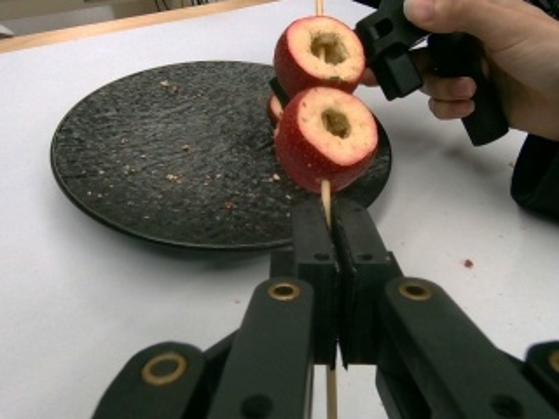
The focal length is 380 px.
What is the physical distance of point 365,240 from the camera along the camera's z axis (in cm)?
8.6

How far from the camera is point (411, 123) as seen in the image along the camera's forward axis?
323 mm

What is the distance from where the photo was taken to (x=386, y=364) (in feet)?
0.241

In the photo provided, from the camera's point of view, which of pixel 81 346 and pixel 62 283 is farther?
pixel 62 283

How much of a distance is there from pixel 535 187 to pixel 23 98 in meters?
0.379

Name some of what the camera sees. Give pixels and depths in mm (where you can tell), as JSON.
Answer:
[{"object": "thin wooden skewer", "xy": [324, 194]}, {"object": "black round plate", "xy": [163, 147], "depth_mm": 249}]

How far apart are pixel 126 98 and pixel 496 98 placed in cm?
25.1

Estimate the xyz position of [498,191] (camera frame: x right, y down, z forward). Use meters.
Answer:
(0.154, -0.013, 0.261)

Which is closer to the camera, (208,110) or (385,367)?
(385,367)

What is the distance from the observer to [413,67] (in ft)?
0.730

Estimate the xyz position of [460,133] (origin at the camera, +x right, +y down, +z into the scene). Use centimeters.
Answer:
(15.2, -6.4, 31.5)

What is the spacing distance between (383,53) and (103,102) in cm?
18.7

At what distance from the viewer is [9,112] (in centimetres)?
28.4

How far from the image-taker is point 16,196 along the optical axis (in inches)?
8.75

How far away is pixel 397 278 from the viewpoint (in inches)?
2.93

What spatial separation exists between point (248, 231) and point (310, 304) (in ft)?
0.413

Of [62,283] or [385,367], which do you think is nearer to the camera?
[385,367]

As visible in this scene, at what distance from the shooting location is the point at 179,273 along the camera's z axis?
0.191m
